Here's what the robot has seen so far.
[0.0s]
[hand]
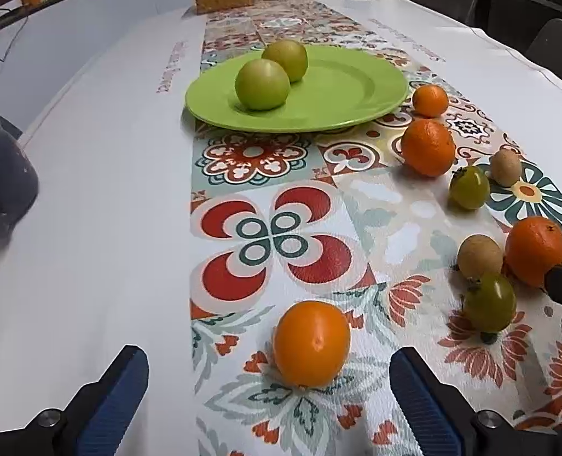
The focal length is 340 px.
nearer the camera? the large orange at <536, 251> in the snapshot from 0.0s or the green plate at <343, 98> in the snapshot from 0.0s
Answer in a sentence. The nearer one is the large orange.
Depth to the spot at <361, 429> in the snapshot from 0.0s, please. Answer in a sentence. The spot at <361, 429> in the snapshot from 0.0s sits about 0.121 m away.
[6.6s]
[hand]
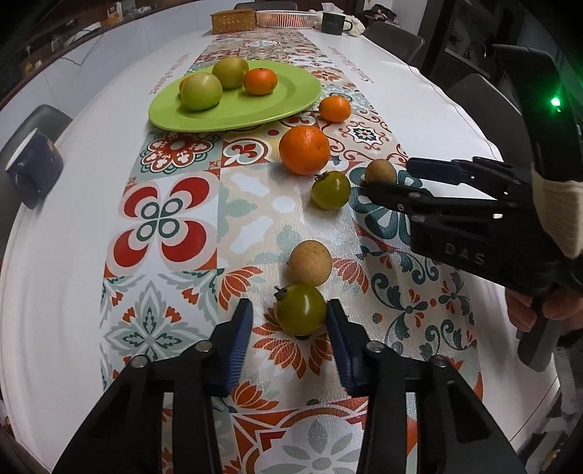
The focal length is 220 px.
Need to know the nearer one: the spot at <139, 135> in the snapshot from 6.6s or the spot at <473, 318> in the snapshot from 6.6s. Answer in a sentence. It's the spot at <473, 318> in the snapshot from 6.6s.
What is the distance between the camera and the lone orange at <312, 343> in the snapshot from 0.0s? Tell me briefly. Roughly 0.123 m from the viewpoint.
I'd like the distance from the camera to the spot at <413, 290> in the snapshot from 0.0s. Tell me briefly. Roughly 0.165 m from the viewpoint.
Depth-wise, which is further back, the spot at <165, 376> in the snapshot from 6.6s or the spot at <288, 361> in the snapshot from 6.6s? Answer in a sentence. The spot at <288, 361> in the snapshot from 6.6s is the farther one.
